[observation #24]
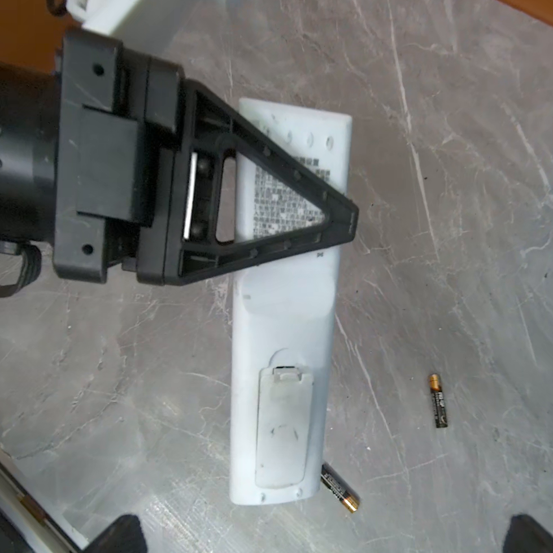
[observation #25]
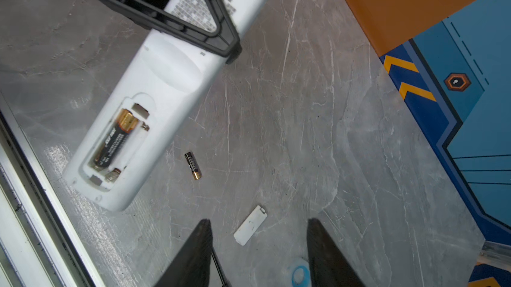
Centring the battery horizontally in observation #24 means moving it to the left.
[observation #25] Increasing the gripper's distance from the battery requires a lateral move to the right.
